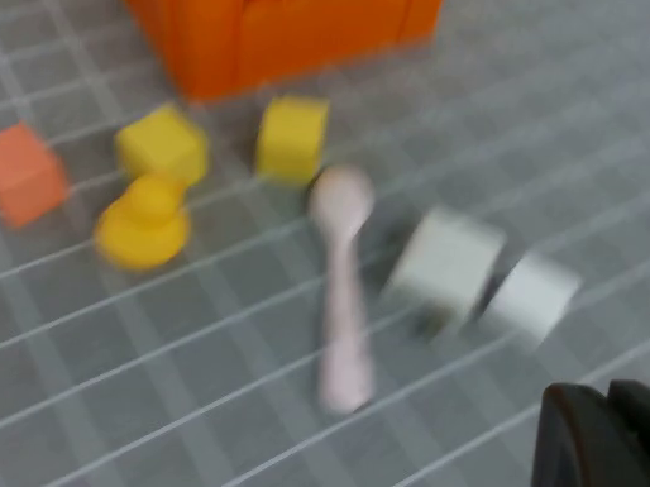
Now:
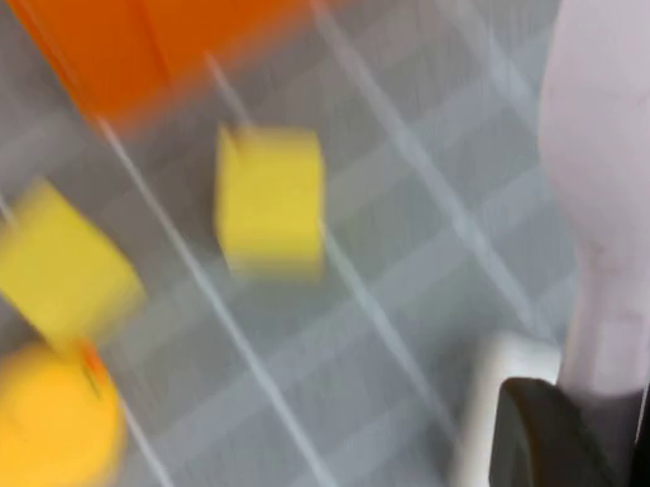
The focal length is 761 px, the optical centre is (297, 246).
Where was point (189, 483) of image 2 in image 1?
[219, 274]
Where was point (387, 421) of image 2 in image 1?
[352, 255]
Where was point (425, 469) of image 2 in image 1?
[374, 285]
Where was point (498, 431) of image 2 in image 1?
on the gripper
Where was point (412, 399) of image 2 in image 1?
[369, 245]
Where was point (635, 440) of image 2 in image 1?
on the gripper
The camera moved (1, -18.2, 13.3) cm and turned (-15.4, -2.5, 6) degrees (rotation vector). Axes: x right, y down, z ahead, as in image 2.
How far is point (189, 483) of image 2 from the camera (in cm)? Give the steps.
Same point in image 1: (219, 274)
Lens distortion: small
Corrected for the turn = (219, 274) rotated by (15.4, 2.5, -6) degrees = (244, 73)
Shift in y = 73 − 483 = -410 px
Pixels from centre = 73 − 246 = -173 px
Depth = (focal length × move down − pixels from centre × move ahead) ÷ shift = (761 × (-18.2) − (-173) × 13.3) ÷ (-410) = (-13850.2 − (-2300.9)) ÷ (-410) = -11549.3 ÷ (-410) = 28.2 cm
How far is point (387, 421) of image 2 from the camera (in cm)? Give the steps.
Same point in image 1: (352, 255)
Lens distortion: small
Corrected for the turn = (352, 255) rotated by (15.4, 2.5, -6) degrees = (378, 38)
Shift in y = 38 − 421 = -383 px
Pixels from centre = 38 − 246 = -208 px
Depth = (focal length × move down − pixels from centre × move ahead) ÷ shift = (761 × (-18.2) − (-208) × 13.3) ÷ (-383) = (-13850.2 − (-2766.4)) ÷ (-383) = -11083.8 ÷ (-383) = 28.9 cm
